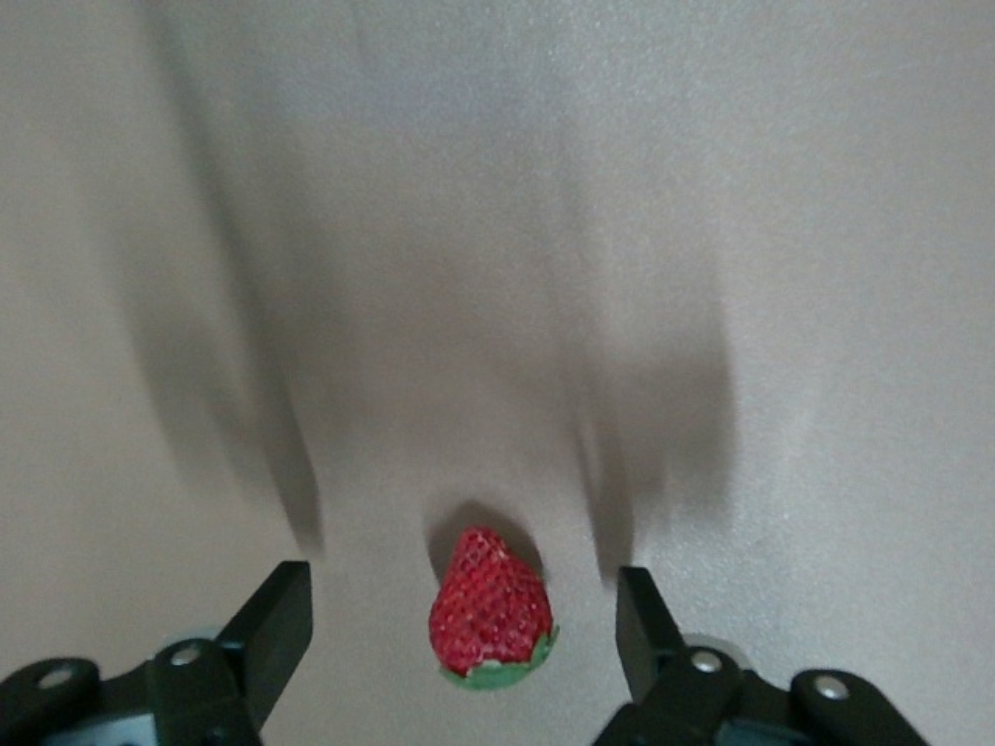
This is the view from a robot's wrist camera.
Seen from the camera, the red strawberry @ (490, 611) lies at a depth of 14.0 centimeters.
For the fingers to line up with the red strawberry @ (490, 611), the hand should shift 0.8 centimeters right.
